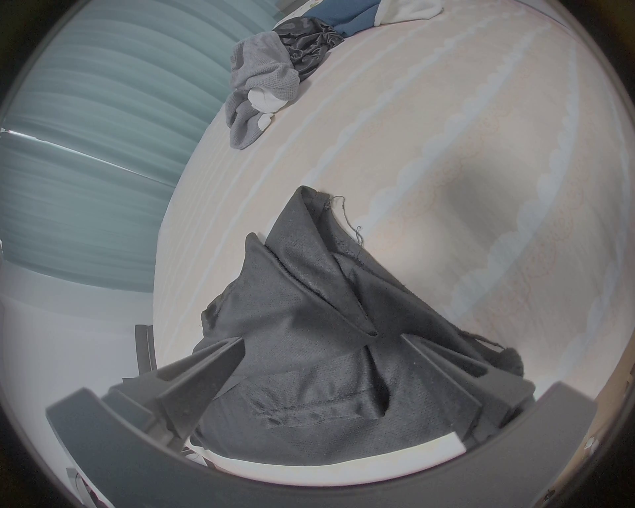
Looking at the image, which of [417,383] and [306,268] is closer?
[417,383]

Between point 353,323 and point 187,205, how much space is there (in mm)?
633

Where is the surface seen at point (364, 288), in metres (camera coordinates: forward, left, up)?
(0.100, -0.028, -0.021)

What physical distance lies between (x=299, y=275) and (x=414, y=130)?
143 millimetres

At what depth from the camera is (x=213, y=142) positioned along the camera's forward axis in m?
0.493

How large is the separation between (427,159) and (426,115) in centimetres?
4.7

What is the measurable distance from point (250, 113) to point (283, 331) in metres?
0.375

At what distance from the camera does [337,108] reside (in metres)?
0.156

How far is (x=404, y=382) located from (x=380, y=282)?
0.192ft

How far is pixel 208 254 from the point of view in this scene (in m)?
0.267

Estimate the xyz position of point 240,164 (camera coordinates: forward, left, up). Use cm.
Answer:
(26.4, 13.4, 15.8)

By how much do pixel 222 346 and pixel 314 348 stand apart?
0.186 ft

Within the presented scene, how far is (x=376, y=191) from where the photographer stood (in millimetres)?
117

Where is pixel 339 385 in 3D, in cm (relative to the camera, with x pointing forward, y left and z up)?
(9.2, -1.4, -8.2)

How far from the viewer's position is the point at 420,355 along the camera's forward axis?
2.62 inches

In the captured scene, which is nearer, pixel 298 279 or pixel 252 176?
pixel 298 279

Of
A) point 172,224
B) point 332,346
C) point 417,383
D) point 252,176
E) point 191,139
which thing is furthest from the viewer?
point 191,139

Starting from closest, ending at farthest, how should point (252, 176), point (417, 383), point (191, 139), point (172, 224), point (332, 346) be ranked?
1. point (417, 383)
2. point (332, 346)
3. point (252, 176)
4. point (172, 224)
5. point (191, 139)

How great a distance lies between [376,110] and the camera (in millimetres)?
127

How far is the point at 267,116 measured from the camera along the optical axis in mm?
230

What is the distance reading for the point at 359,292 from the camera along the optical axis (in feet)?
0.330

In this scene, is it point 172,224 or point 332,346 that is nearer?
point 332,346

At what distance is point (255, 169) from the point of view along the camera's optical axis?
0.225 metres
